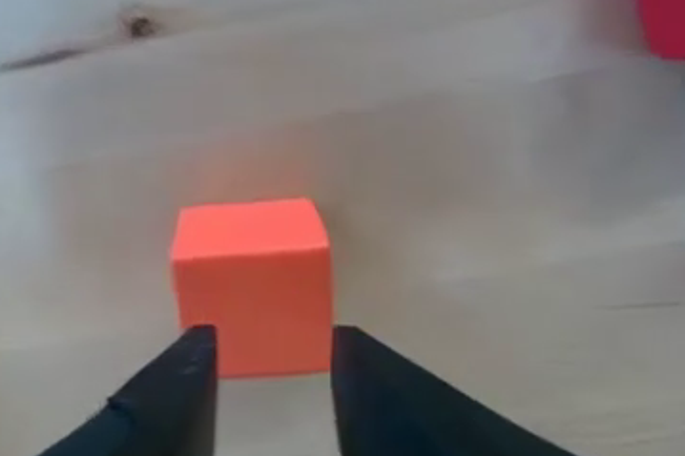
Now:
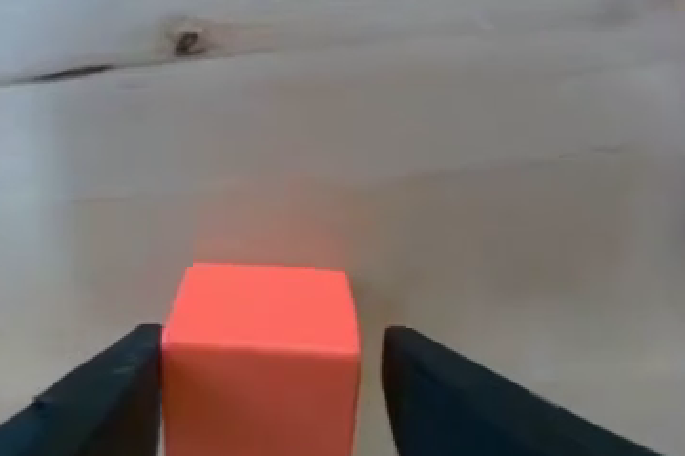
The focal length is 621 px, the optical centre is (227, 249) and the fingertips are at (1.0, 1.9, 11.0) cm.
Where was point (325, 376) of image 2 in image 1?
[303, 268]
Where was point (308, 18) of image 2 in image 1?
out of view
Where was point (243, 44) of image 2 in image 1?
[186, 23]
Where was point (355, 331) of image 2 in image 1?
[324, 231]
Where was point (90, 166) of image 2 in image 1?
[69, 137]
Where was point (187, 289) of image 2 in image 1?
[183, 228]
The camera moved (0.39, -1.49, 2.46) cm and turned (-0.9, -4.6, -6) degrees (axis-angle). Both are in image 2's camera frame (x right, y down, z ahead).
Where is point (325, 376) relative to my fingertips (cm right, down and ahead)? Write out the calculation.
Match in image 1: (303, 268)
Lens distortion: small
With the camera's turn undone = (303, 268) rotated by (0.9, 4.6, 6) degrees = (352, 269)
Parallax in y = 269 − 376 = -107 px
Pixels from centre = 269 − 249 = 20 px
Depth = (focal length × move down − pixels from centre × move ahead) / parallax = (621 × (-1.49) − 20 × 2.46) / (-107) = (-925.29 − 49.2) / (-107) = -974.49 / (-107) = 9.1 cm
Right of the camera = (x − centre x) × depth / focal length = (325 − 227) × 9.1 / 621 = 1.4 cm
Down from the camera = (y − centre y) × depth / focal length = (376 − 249) × 9.1 / 621 = 1.9 cm
Offset = (right, down, depth) − fingertips = (1.4, 1.9, 9.1) − (1.0, 1.9, 11.0) = (0.4, 0.0, -1.9) cm
Between the fingers? yes
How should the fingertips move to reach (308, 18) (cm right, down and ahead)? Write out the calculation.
Match in image 1: out of view, so can't triangulate
Depth ≈ 10.2 cm
Right of the camera = (x − centre x) × depth / focal length = (308 − 227) × 10.2 / 621 = 1.3 cm
Down from the camera = (y − centre y) × depth / focal length = (18 − 249) × 10.2 / 621 = -3.8 cm
Offset = (right, down, depth) − fingertips = (1.3, -3.8, 10.2) − (1.0, 1.9, 11.0) = (0.3, -5.7, -0.8) cm
Between the fingers? no
